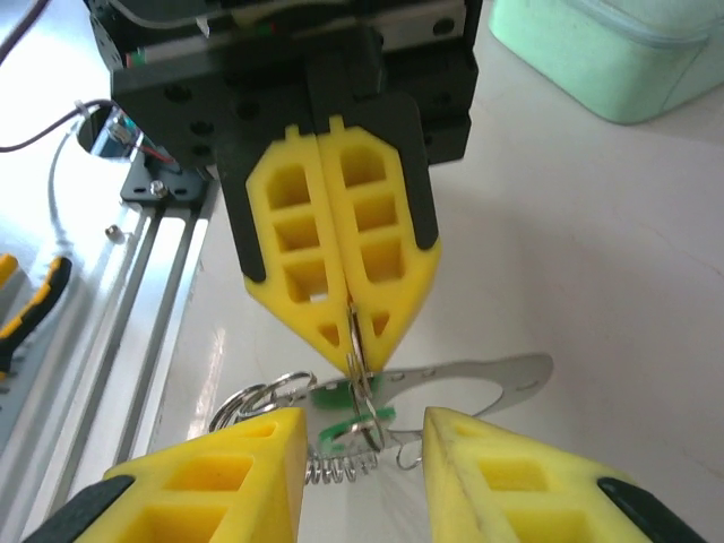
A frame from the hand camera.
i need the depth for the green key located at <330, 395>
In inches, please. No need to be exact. The green key located at <330, 395> sits about 4 in away.
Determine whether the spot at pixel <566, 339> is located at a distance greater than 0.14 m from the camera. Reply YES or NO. YES.
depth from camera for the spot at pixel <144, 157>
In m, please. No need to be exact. It's roughly 0.39 m from the lens.
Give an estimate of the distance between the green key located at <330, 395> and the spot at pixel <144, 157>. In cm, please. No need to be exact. I'd say 36 cm.
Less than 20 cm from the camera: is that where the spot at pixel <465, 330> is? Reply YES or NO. NO.
